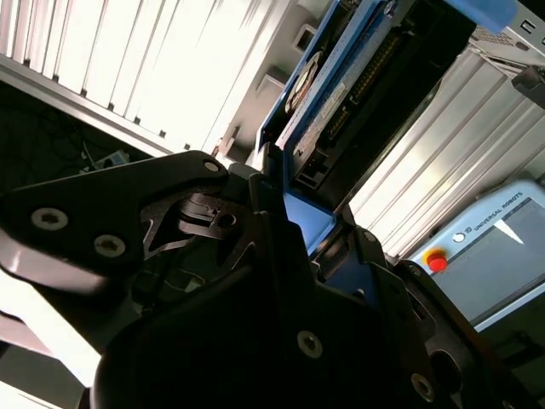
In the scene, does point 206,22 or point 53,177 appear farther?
point 53,177

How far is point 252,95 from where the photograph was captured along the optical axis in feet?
1.49

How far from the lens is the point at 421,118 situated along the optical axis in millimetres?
465

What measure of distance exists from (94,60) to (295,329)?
1.643ft

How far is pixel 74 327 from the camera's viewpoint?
6.2cm

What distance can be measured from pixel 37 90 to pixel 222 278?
53.3 centimetres

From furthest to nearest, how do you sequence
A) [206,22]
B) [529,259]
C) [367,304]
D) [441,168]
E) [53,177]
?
1. [53,177]
2. [529,259]
3. [441,168]
4. [206,22]
5. [367,304]

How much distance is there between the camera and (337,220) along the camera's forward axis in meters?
0.14

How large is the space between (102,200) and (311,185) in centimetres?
8.3

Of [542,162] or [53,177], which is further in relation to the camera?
[53,177]

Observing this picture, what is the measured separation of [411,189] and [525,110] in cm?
17.9

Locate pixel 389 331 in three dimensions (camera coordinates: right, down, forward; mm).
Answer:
(29, 32, 83)

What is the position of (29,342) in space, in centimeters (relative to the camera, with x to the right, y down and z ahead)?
(-5.6, 3.3, 7.7)

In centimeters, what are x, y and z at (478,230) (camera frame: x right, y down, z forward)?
(31.6, 4.2, 51.0)

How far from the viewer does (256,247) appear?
0.299 ft

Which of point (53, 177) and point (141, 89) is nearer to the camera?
point (141, 89)

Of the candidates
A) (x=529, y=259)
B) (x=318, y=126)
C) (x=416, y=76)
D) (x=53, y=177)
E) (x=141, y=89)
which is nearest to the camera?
(x=416, y=76)

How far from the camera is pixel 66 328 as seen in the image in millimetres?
63

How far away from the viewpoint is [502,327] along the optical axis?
1849 millimetres

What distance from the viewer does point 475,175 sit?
50.4 centimetres

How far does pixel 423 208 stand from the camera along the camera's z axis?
53.8cm

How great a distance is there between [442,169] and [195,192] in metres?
0.49
